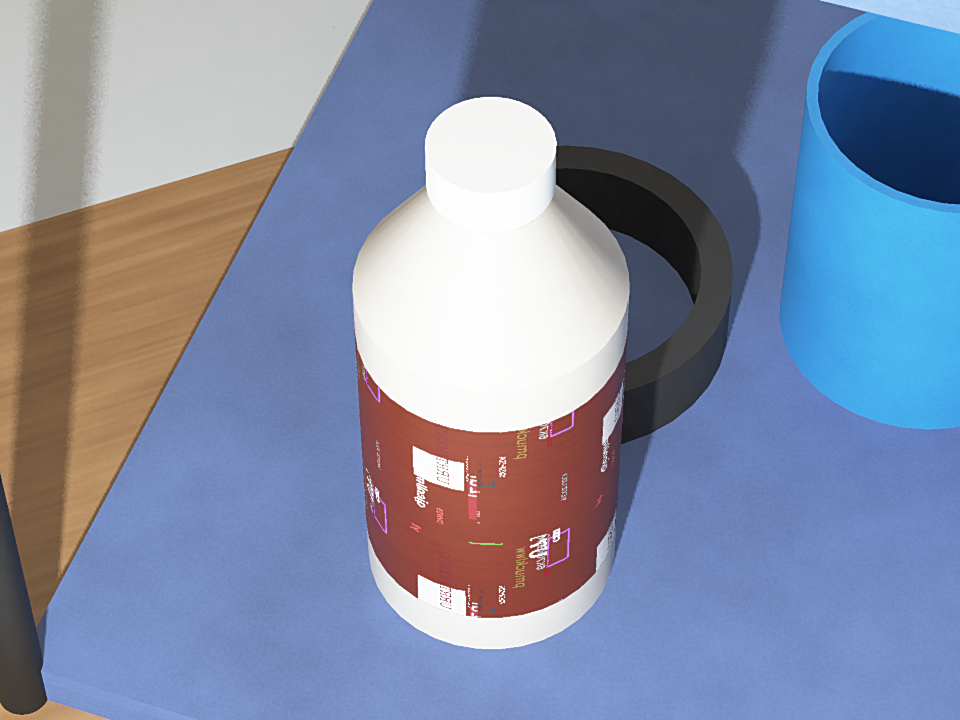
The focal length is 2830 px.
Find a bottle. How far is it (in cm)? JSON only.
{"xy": [491, 387], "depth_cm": 66.3}
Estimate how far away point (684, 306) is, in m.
0.824
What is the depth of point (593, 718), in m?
0.737
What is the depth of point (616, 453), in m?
0.721
